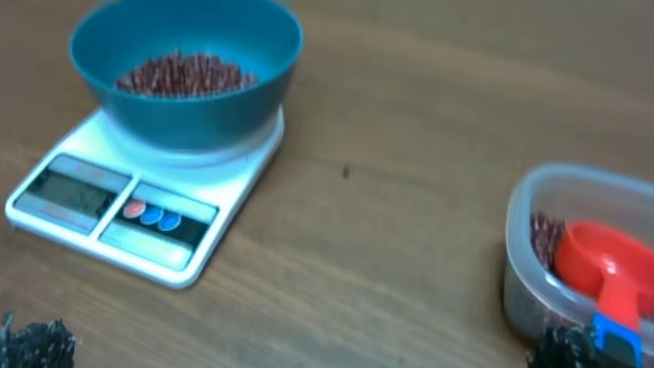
Do you know how far the fingertips are from the tub at (x=527, y=279) (cm)? Digits only.

20.7

Quick one: depth of the bowl at (x=191, y=113) (cm)? Digits only.

30.0

Where does the bowl at (x=191, y=113) sit laterally compared with the fingertips (cm)? Digits only. Positive means right.

-7.2

